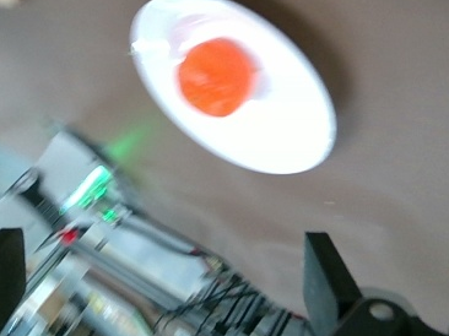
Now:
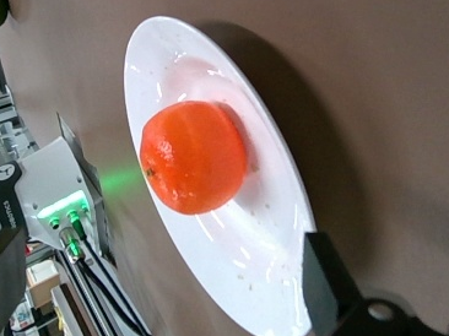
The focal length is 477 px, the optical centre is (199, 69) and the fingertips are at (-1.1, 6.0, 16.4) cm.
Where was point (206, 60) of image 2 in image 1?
[203, 12]
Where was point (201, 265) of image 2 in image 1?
[242, 148]
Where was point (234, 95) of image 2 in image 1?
[231, 26]
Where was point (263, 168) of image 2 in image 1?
[265, 65]
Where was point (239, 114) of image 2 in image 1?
[237, 38]
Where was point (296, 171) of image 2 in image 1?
[296, 49]
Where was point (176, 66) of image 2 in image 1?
[177, 26]
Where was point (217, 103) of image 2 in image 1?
[219, 37]
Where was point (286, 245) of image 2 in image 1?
[303, 100]
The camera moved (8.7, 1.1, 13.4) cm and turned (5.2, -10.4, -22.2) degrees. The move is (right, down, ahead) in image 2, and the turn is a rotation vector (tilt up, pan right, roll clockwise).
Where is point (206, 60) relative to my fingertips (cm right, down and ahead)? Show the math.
In image 1: (203, 12)
Lens distortion: small
Without the rotation = (203, 12) rotated by (-5.2, 10.4, 22.2) degrees = (302, 76)
Disparity in x = 302 - 206 = 96 px
Pixels from centre = 302 - 199 = 103 px
Depth = (focal length · move right - pixels from centre · move ahead) / disparity = (477 · 8.7 - 103 · 13.4) / 96 = (4149.9 - 1380.2) / 96 = 2769.7 / 96 = 28.9 cm
Right of the camera = (x - centre x) · depth / focal length = (206 - 199) · 28.9 / 477 = 0.4 cm
Down from the camera = (y - centre y) · depth / focal length = (60 - 69) · 28.9 / 477 = -0.5 cm
From the fingertips = (right, down, depth) - fingertips = (0.4, -0.5, 28.9) - (-1.1, 6.0, 16.4) = (1.5, -6.5, 12.5) cm
Would closing now pinch that exact spot? no
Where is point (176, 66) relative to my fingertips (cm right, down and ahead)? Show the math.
In image 1: (177, 26)
Lens distortion: small
Without the rotation = (177, 26) rotated by (-5.2, 10.4, 22.2) degrees = (272, 80)
Disparity in x = 272 - 176 = 96 px
Pixels from centre = 272 - 199 = 73 px
Depth = (focal length · move right - pixels from centre · move ahead) / disparity = (477 · 8.7 - 73 · 13.4) / 96 = (4149.9 - 978.2) / 96 = 3171.7 / 96 = 33.0 cm
Right of the camera = (x - centre x) · depth / focal length = (176 - 199) · 33.0 / 477 = -1.6 cm
Down from the camera = (y - centre y) · depth / focal length = (66 - 69) · 33.0 / 477 = -0.2 cm
From the fingertips = (right, down, depth) - fingertips = (-1.6, -0.2, 33.0) - (-1.1, 6.0, 16.4) = (-0.5, -6.2, 16.6) cm
Would closing now pinch that exact spot? no
